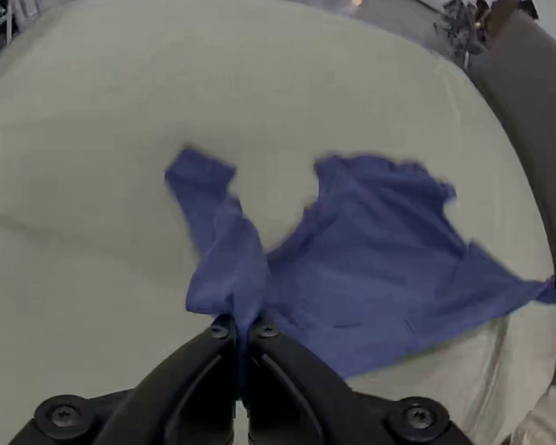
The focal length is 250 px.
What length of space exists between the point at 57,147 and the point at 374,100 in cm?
63.8

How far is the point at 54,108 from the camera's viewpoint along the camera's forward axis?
11.76 inches

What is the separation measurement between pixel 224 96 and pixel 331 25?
0.571 m

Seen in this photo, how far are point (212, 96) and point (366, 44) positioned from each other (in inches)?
23.46

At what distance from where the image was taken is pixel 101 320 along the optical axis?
0.226 meters

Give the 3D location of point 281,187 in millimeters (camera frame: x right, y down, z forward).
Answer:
(6, -50, 350)

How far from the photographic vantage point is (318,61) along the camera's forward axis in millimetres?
514

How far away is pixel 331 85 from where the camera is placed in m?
0.482

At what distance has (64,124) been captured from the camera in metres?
0.294

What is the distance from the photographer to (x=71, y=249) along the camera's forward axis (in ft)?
0.787

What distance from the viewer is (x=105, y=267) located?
24.8cm

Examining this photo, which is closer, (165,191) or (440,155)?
(165,191)

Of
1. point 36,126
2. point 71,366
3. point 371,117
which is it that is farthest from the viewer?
point 371,117

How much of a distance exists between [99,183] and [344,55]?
0.652 metres

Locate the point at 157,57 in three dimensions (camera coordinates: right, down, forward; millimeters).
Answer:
(-243, -346, 402)

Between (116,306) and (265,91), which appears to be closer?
(116,306)

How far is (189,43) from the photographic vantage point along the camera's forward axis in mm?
441

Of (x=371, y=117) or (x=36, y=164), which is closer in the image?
(x=36, y=164)

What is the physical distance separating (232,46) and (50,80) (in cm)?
42.7

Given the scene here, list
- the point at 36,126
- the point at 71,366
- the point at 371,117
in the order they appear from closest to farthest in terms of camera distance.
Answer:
the point at 71,366
the point at 36,126
the point at 371,117

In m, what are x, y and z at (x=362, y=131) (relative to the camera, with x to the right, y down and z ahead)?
(0.166, -0.169, 0.443)

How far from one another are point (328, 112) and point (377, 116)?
12.4 cm

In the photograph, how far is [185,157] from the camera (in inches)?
12.73
